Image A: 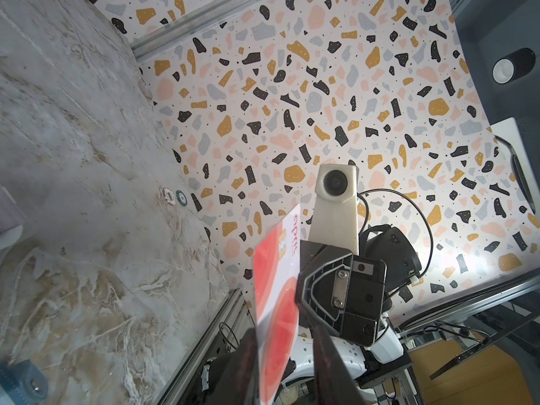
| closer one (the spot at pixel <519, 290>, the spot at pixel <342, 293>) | The spot at pixel <342, 293>. |
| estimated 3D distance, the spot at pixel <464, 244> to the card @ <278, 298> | 82.7 cm. |
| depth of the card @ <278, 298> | 10.1 cm. |
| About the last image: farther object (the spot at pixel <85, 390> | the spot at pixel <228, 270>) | The spot at pixel <228, 270>. |
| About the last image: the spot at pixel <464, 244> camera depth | 65.9 cm. |
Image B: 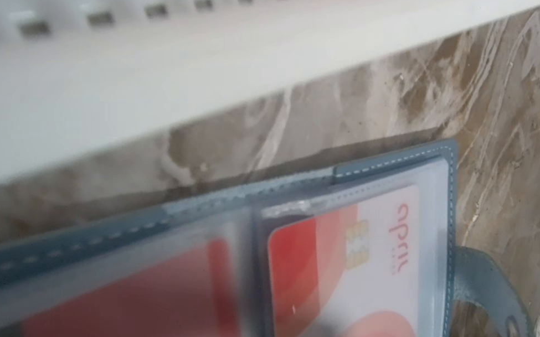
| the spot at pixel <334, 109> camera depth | 10.1 cm. |
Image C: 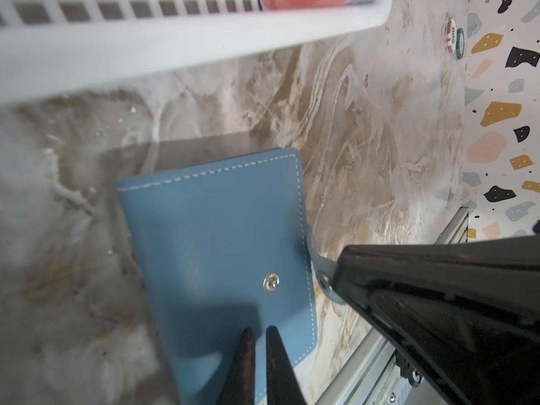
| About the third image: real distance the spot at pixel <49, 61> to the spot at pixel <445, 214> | 48.4 cm. |
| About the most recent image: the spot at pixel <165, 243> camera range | 6.9 cm. |
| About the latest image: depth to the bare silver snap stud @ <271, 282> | 9.8 cm. |
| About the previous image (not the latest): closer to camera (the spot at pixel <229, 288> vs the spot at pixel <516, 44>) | The spot at pixel <229, 288>. |
